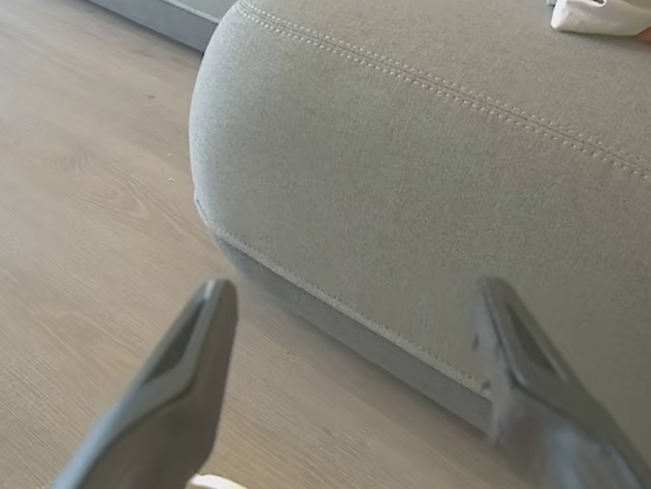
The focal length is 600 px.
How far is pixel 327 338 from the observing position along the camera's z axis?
67.8 cm

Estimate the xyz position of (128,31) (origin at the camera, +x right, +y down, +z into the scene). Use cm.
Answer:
(-40.7, -44.3, 125.7)

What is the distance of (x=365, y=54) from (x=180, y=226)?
1.417 ft

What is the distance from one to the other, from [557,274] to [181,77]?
35.51 inches

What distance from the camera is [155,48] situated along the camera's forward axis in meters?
1.209

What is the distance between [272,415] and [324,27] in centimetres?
36.4

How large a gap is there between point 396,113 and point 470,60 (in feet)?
0.215

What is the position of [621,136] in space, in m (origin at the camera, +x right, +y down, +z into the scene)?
(0.189, -0.070, 0.369)

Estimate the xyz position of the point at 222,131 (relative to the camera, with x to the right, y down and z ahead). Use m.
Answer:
(-0.091, -0.101, 0.539)

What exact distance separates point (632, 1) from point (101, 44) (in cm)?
103.3

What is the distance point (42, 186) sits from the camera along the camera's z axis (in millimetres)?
830

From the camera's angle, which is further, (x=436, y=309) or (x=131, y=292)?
(x=131, y=292)

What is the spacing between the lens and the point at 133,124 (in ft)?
3.222

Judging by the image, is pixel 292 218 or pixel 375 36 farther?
pixel 292 218

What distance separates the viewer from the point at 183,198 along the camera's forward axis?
33.31 inches

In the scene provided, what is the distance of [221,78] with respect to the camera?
1.704 feet

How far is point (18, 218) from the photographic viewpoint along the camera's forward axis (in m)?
0.777

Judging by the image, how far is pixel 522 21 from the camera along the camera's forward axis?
17.71 inches

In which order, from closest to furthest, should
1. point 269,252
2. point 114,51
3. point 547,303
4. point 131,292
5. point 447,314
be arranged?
point 547,303 → point 447,314 → point 269,252 → point 131,292 → point 114,51

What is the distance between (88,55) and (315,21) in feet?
2.698

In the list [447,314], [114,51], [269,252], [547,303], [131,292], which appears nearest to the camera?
[547,303]

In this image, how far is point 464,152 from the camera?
413 millimetres
